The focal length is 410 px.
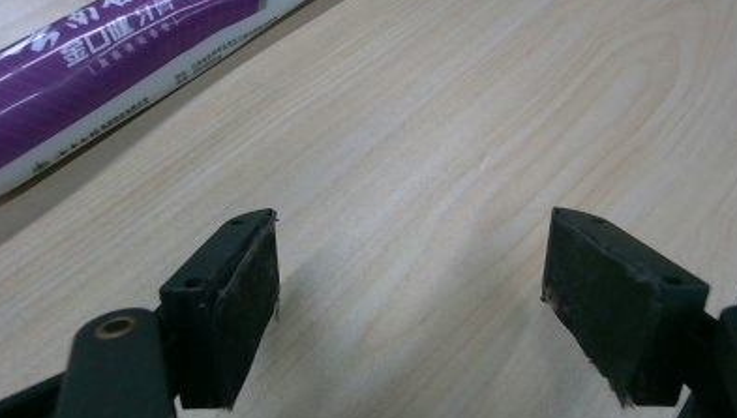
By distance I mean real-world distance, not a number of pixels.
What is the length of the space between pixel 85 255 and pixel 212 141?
0.165 feet

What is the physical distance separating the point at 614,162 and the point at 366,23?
108 mm

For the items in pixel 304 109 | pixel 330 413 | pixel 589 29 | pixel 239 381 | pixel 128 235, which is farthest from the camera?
pixel 589 29

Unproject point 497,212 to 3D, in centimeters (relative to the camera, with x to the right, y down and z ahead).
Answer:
(4.1, 0.1, 12.6)

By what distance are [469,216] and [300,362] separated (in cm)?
6.5

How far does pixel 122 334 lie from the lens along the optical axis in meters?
0.060

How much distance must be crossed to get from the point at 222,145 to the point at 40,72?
5.1cm

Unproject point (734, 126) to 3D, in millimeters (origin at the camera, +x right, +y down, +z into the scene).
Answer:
(134, -30, 143)

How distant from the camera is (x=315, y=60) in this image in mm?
156

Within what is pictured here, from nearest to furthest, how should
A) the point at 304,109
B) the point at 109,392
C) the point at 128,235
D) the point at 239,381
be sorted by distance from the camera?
1. the point at 109,392
2. the point at 239,381
3. the point at 128,235
4. the point at 304,109

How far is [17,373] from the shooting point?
0.342ft

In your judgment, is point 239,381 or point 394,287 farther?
point 394,287

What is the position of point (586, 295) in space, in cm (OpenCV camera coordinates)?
(4.3, 1.7, 7.8)

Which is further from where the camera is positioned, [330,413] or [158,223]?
[158,223]

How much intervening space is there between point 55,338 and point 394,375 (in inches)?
3.50

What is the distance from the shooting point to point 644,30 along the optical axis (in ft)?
0.546

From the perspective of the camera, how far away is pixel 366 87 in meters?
0.150

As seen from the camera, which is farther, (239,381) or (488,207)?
(488,207)

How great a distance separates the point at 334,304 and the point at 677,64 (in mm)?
164

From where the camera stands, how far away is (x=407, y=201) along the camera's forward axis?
12.8 cm

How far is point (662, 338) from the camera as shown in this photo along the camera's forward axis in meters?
0.062

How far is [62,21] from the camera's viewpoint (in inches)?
4.76

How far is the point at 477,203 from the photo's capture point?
12.8 centimetres
